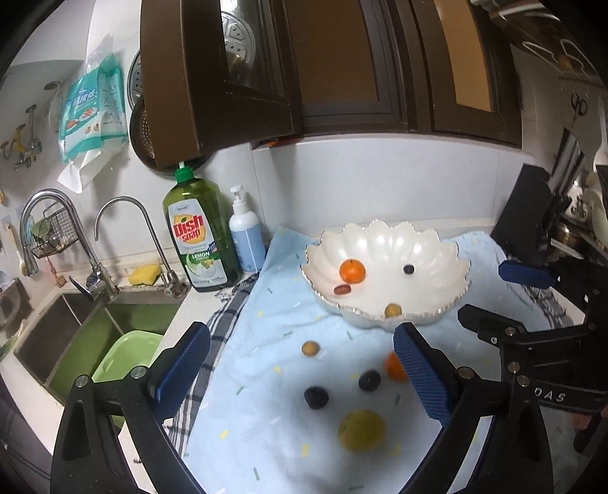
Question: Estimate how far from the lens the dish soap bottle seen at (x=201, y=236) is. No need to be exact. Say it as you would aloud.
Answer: sixteen inches

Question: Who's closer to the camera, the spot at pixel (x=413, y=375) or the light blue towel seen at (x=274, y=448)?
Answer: the spot at pixel (x=413, y=375)

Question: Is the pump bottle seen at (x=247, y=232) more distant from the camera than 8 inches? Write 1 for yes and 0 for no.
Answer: 1

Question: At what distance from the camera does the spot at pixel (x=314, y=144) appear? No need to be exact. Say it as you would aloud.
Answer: sixteen inches

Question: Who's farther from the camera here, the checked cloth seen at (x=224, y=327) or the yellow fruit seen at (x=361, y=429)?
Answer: the checked cloth

